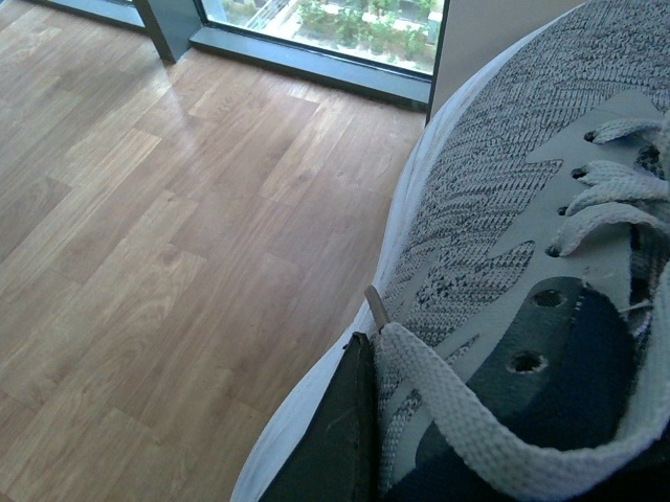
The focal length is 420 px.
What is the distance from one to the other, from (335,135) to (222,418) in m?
0.707

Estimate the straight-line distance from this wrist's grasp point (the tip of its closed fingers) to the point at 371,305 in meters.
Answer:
0.012

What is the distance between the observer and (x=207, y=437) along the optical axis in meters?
0.707

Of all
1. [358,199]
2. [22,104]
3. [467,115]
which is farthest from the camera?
[22,104]

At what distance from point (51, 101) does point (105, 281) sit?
27.22 inches

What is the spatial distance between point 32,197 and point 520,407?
1.245m

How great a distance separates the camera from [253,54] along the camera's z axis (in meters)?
1.221

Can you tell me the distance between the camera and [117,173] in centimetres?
104.3

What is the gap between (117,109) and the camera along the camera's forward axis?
117.3cm

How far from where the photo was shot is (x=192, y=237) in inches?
36.35

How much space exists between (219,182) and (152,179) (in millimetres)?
173

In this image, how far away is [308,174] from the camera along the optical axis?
998 millimetres

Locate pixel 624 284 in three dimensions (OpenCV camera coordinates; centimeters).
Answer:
(5.0, 0.5, 7.2)

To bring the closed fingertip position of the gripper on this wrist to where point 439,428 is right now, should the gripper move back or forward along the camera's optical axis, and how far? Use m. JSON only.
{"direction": "back", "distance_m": 0.037}

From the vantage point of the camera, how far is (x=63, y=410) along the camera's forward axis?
748 mm

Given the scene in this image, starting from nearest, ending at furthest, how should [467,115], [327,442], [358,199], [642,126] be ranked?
[327,442], [642,126], [467,115], [358,199]

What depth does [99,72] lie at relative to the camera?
1.269m

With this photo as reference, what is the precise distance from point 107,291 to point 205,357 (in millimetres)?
277

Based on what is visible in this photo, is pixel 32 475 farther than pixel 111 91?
No

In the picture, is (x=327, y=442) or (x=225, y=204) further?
(x=225, y=204)

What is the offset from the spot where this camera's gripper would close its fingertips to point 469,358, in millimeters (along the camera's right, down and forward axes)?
(15, -4, -28)

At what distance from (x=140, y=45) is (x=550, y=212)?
155.4cm

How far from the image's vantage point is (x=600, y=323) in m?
0.068

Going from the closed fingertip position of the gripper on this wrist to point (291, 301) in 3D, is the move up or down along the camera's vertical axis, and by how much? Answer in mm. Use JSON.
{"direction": "down", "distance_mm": 67}

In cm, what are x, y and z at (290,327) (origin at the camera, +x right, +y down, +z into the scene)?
(-8.4, 13.5, 79.7)

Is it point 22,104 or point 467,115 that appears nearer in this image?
point 467,115

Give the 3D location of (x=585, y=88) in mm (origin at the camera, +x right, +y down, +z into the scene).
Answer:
(70, -47, 115)
